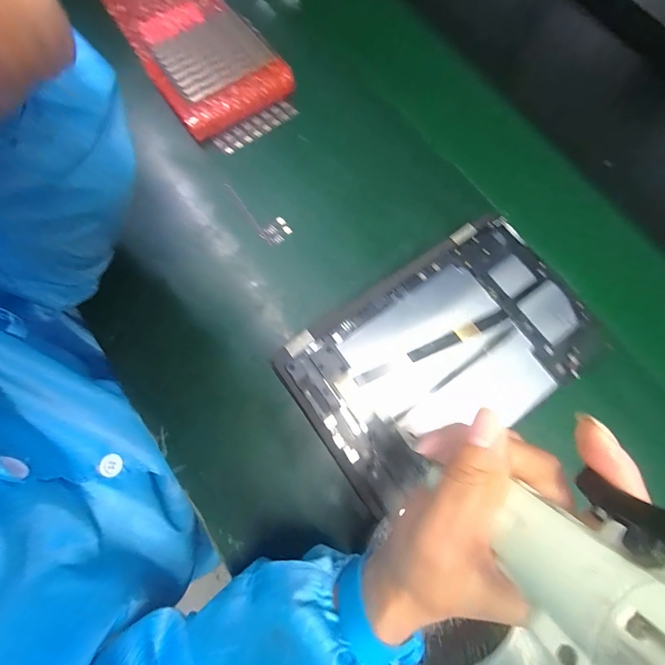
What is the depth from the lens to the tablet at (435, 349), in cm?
29.1
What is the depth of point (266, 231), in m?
0.342
